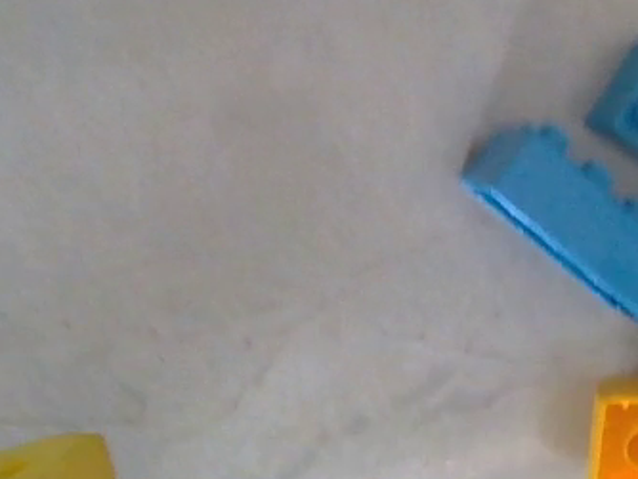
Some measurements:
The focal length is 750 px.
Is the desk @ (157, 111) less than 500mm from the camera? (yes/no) yes
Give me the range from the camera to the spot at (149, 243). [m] about 0.212m
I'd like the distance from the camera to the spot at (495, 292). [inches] about 8.7in
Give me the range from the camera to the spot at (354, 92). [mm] about 209mm
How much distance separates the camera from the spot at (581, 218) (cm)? about 18.6cm
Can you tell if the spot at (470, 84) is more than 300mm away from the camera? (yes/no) no
